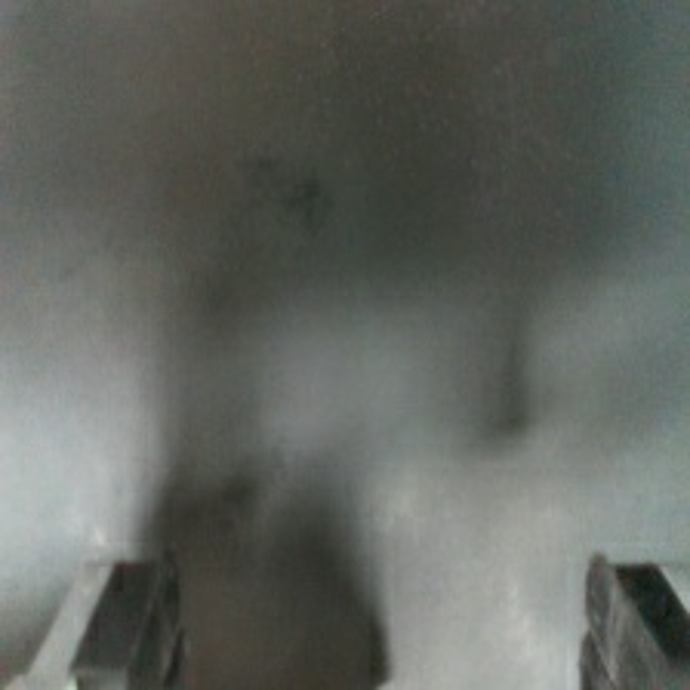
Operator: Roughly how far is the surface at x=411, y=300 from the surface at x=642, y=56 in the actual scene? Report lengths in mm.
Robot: About 52 mm.
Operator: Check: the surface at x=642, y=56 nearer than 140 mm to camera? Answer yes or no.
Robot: Yes.
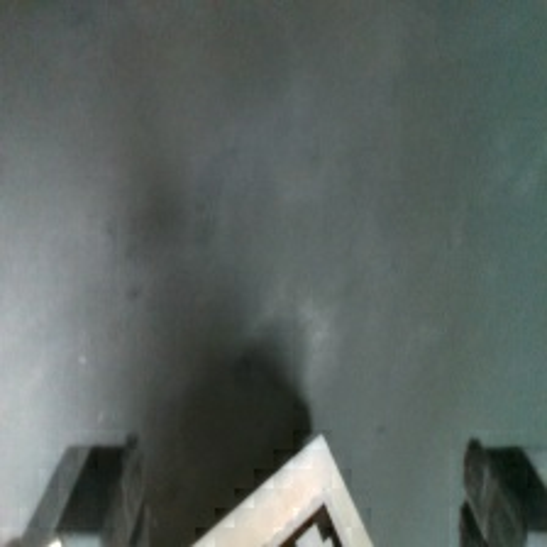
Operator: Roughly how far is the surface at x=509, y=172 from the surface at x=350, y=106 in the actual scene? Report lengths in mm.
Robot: About 85 mm.
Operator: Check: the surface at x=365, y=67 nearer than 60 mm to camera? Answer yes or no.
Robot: No.
